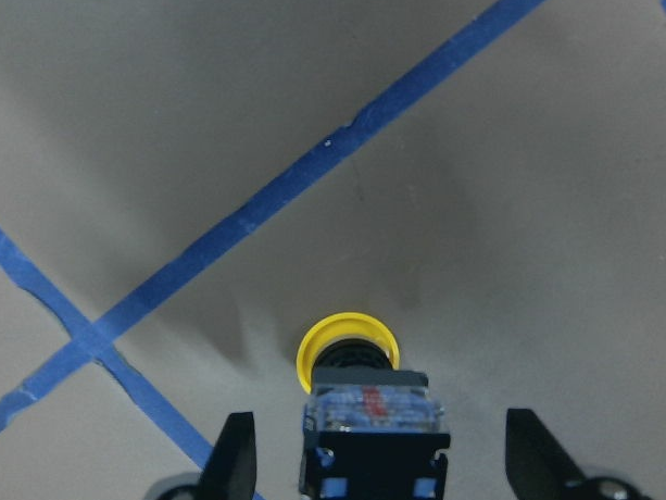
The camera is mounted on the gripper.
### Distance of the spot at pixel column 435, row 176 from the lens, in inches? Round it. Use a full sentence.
The z-distance from the camera to the spot at pixel column 435, row 176 is 7 inches.

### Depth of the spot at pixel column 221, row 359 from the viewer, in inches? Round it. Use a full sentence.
The z-distance from the camera to the spot at pixel column 221, row 359 is 8 inches.

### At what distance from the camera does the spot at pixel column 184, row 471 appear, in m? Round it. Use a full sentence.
The spot at pixel column 184, row 471 sits 0.20 metres from the camera.

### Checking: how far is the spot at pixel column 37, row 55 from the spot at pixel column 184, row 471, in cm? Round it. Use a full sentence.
The spot at pixel column 37, row 55 and the spot at pixel column 184, row 471 sit about 16 centimetres from each other.

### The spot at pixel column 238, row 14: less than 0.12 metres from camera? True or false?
False

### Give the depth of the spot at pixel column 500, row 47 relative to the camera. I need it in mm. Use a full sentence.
The distance between the lens and the spot at pixel column 500, row 47 is 178 millimetres.

